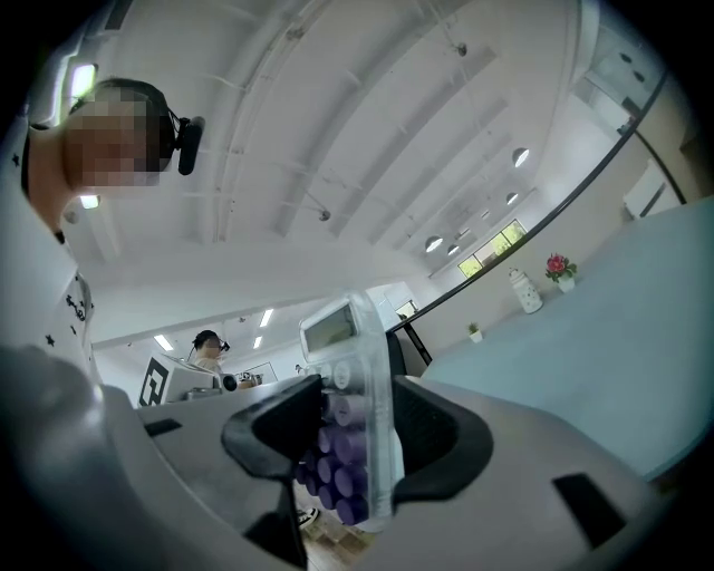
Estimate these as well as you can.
Kindly provide the distance between the calculator @ (355, 429) and pixel (377, 257). Tell me briefly. Answer: Estimated: 4.82 m.
Give me the depth of the calculator @ (355, 429). Answer in a sentence. Answer: Its depth is about 0.08 m.
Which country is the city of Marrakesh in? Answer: Marrakesh is in Morocco.
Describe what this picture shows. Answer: A black two-jawed gripper holds a calculator with purple keys in a bright white room, with two people wearing head-mounted gear and a pale blue surface holding potted plants.
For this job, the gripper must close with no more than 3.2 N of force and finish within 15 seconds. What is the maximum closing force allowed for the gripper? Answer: The gripper may close with at most 3.2 N of force.
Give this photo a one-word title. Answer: Grasp
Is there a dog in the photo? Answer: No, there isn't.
